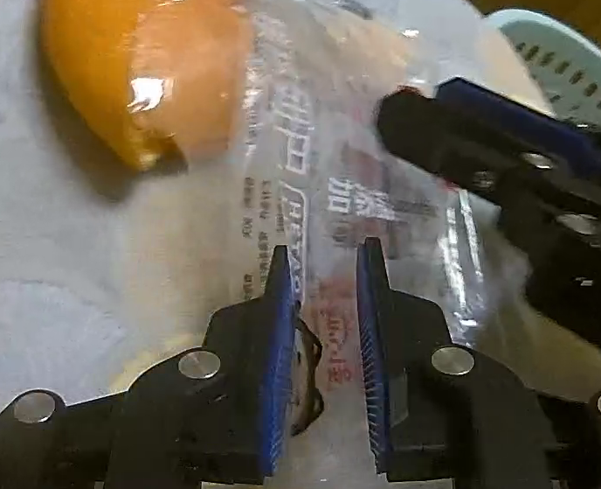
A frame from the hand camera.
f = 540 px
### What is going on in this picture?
A black gripper with blue-lined jaws is positioned over a transparent plastic wrapper with white and red printing, with a shiny orange object at the upper left and part of a pale perforated basket at the upper right.

### How far away does the pale blue perforated basket located at (559,46) sit from the point where this was shot in m? Number only.
0.442

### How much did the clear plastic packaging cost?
Can't tell from the photo.

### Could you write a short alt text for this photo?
Black gripper jaws with blue inner pads over a clear printed plastic wrapper, with an orange object nearby.

### What's the camera depth reading for the point located at (124,46) in m? Number only.
0.121

